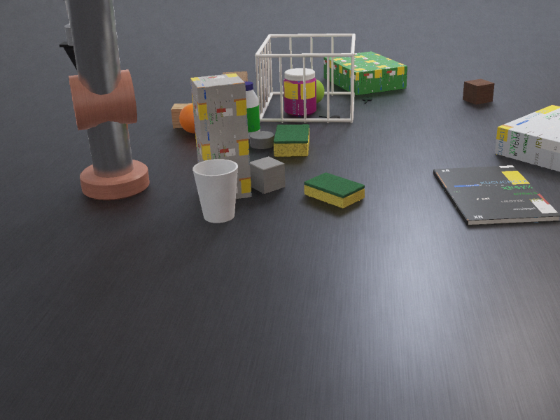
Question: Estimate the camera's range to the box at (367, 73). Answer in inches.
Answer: 68.5

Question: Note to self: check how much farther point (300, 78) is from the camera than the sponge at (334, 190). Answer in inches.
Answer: 16.7

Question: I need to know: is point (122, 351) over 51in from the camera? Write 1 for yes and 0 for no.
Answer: 0

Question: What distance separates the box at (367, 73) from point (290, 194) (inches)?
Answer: 26.6

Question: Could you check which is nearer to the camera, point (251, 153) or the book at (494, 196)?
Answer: book at (494, 196)

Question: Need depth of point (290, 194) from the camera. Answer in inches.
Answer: 46.8

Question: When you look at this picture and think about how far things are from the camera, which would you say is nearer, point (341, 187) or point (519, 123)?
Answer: point (341, 187)

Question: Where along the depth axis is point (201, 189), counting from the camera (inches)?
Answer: 42.2

